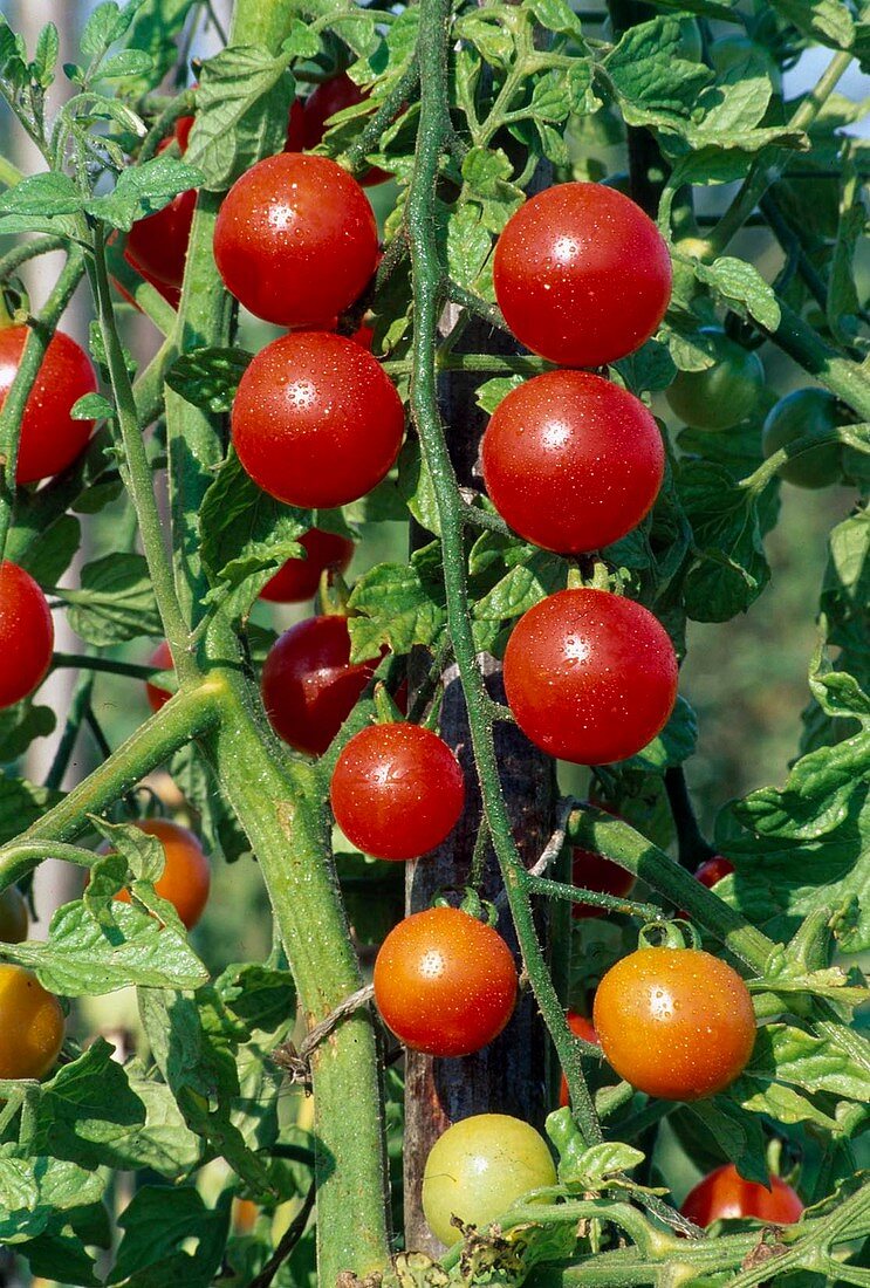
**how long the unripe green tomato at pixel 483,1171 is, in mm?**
close to 25 millimeters

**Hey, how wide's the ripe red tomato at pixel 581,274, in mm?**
Probably around 32 millimeters.

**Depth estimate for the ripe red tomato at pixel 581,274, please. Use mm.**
Depth: 367 millimeters.

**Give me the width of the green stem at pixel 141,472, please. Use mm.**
My estimate is 5 millimeters.

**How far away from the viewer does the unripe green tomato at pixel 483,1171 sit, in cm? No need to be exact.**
About 38 centimeters from the camera.

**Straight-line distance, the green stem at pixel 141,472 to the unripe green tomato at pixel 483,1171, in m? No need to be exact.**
About 0.14 meters.

